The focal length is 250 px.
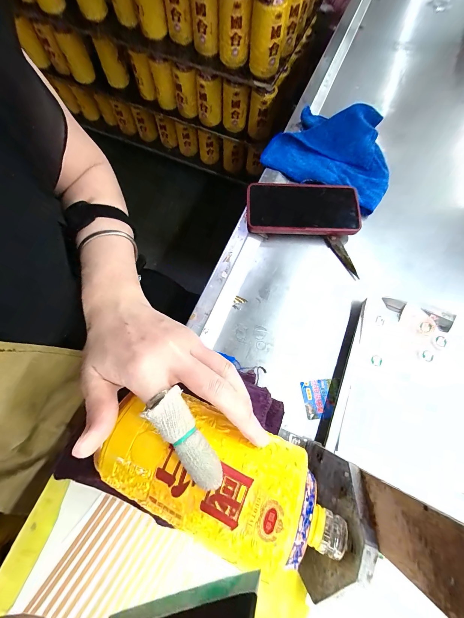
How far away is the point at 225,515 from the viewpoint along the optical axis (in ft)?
0.523

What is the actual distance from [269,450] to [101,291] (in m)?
0.192

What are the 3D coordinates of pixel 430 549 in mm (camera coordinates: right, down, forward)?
(105, 128, 134)

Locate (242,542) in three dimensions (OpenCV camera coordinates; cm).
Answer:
(0.7, 14.3, 15.5)

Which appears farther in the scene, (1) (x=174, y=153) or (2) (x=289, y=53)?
(1) (x=174, y=153)

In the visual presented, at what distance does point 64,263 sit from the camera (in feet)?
0.934

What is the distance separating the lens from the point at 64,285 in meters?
0.287

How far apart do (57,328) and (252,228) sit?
10.97 inches

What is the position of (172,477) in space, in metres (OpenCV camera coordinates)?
(-0.040, 0.115, 0.172)

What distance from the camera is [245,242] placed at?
0.377m

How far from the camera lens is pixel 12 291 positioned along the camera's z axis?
0.263m

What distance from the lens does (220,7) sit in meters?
0.651

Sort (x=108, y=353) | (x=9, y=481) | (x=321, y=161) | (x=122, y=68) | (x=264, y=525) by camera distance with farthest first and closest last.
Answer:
(x=122, y=68) > (x=321, y=161) > (x=9, y=481) > (x=108, y=353) > (x=264, y=525)

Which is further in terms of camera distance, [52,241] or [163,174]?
[163,174]

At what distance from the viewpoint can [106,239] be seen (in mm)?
263

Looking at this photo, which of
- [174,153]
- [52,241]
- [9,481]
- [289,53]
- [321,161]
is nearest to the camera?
[52,241]

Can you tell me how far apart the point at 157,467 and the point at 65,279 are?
22.8 cm

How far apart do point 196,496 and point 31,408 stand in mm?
195

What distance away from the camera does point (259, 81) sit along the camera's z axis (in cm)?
75.9

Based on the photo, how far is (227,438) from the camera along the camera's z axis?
0.614 feet

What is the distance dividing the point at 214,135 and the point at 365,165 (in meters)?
0.793

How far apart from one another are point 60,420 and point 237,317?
0.275 m

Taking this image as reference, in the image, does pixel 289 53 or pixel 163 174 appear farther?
pixel 163 174
